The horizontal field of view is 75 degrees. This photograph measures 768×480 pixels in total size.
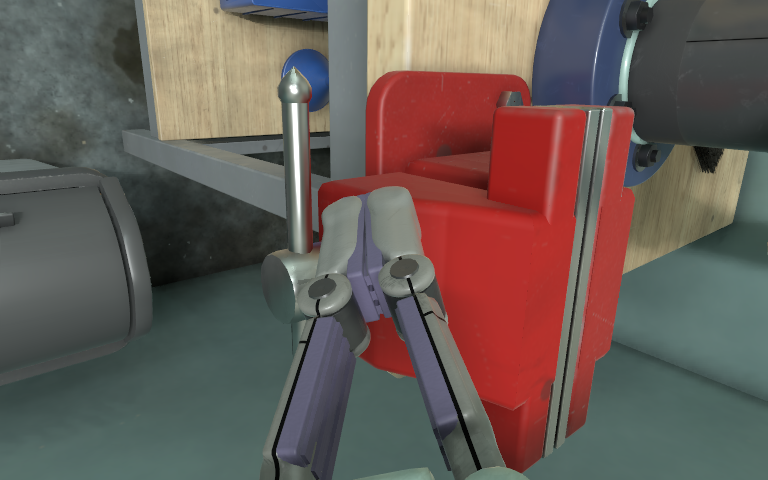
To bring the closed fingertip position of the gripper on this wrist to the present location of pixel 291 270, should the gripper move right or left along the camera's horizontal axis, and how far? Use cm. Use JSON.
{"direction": "left", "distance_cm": 3.2}

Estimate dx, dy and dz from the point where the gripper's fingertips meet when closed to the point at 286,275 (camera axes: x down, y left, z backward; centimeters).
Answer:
(1.1, 3.4, -6.0)

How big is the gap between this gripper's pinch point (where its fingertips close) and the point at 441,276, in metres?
0.06

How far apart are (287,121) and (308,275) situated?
0.190 ft

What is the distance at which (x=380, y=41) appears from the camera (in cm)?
28.6

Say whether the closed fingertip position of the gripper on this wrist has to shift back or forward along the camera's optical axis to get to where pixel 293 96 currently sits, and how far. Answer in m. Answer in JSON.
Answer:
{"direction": "forward", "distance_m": 0.049}

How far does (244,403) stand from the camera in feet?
2.35

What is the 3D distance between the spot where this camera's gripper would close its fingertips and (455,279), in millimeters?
64

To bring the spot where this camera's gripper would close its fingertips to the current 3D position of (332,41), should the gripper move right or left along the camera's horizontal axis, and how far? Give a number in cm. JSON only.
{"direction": "left", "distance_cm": 3.9}

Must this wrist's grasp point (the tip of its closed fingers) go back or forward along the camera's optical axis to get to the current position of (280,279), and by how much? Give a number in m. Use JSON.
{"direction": "forward", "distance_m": 0.064}

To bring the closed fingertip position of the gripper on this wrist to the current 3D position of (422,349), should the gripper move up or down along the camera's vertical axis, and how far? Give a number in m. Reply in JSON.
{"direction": "down", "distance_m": 0.017}

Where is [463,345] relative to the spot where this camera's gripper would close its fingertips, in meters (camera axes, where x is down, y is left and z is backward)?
(0.038, -0.033, -0.060)

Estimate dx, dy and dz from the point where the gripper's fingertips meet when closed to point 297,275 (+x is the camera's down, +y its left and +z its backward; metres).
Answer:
(0.011, 0.030, -0.060)

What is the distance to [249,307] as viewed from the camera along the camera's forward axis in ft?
3.35

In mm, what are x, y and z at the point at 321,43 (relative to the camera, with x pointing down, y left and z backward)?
(-376, 120, -962)

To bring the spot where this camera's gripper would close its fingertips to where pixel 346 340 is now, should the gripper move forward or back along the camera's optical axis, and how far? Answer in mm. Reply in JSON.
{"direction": "back", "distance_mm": 27}

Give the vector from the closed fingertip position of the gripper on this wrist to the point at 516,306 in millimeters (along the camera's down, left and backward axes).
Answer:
(21, -49, -44)

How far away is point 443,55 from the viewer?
289mm

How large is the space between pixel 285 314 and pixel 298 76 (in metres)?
0.09
